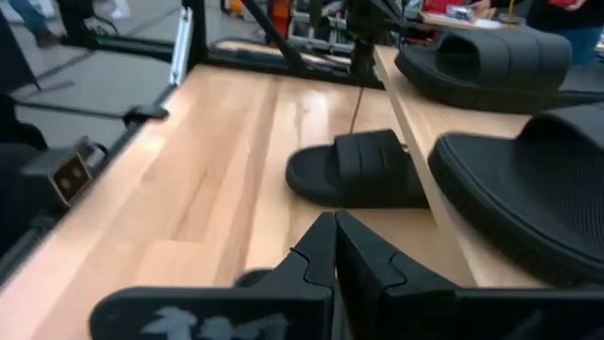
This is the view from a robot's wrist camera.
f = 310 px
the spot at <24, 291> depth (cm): 24.2
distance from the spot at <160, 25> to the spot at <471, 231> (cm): 346.0
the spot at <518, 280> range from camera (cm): 12.7
